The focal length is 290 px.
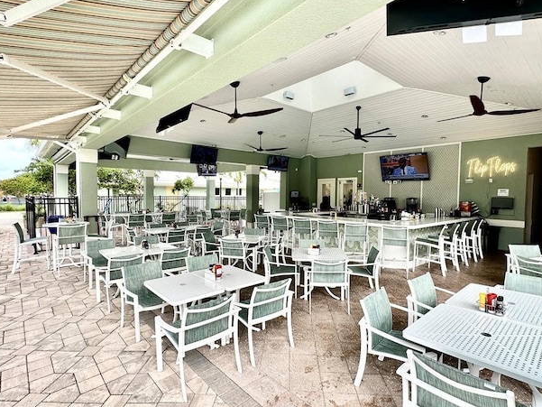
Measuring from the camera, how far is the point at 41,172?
16528 mm

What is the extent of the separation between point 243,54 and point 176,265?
2.90 m

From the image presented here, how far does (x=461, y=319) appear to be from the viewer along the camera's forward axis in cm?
212

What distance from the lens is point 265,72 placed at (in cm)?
541

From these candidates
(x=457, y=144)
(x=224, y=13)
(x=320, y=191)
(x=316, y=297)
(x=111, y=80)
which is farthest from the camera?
(x=320, y=191)

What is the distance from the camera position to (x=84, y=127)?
6159 mm

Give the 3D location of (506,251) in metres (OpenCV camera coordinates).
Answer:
(6.58, 1.34, 8.07)

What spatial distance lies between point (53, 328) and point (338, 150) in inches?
408

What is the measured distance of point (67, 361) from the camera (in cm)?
276

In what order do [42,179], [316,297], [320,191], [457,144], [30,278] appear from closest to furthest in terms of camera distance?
[316,297], [30,278], [457,144], [320,191], [42,179]

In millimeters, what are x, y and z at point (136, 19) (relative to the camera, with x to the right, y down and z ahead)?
(-1016, -1393, 2261)

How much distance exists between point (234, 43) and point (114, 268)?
123 inches

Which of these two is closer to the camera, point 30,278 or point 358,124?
point 30,278

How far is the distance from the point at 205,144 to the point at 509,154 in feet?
30.6

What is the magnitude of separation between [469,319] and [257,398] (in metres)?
1.68

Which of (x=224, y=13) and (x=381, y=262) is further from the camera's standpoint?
(x=381, y=262)

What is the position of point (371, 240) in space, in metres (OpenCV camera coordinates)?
(2.26, 0.83, 6.57)

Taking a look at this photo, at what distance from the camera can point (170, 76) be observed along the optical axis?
3.47 meters

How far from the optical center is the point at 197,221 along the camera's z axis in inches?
362

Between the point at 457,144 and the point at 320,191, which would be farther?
the point at 320,191

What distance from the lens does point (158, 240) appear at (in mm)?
5107

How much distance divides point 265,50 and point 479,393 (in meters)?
2.57

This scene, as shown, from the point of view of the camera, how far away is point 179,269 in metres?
4.17
